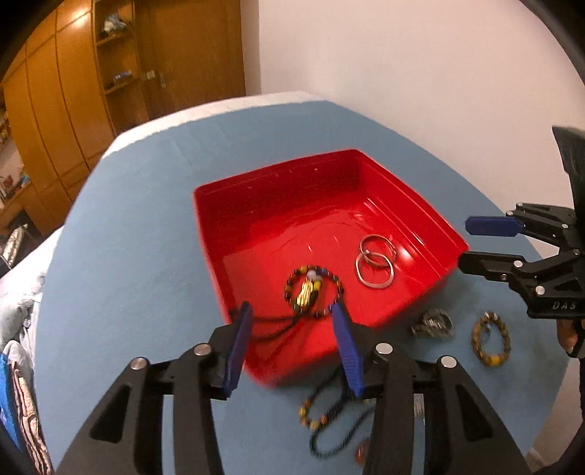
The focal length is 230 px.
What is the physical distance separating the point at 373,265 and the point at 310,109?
0.69 m

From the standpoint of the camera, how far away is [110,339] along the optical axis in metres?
0.18

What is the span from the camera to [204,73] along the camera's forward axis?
5.427 ft

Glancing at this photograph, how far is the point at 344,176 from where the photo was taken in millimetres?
337

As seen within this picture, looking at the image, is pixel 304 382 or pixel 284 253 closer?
pixel 304 382

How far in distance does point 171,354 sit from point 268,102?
37.04 inches

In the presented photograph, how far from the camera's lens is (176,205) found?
33.4cm

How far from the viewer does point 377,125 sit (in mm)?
624

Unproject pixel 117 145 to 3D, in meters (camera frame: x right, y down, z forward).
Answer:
(-0.692, -0.407, 0.617)

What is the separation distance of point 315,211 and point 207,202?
0.15m

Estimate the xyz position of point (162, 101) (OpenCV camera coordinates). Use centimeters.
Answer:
(-134.4, -152.2, 165.4)

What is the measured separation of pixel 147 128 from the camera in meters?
0.70

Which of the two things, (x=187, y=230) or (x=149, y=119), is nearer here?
(x=187, y=230)

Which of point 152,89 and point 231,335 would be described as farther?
point 152,89

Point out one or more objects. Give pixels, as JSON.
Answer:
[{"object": "blurred beaded necklace", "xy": [329, 413]}]

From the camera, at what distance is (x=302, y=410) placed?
0.506ft

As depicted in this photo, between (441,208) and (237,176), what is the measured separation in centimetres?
34.6

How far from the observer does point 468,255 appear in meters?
0.12
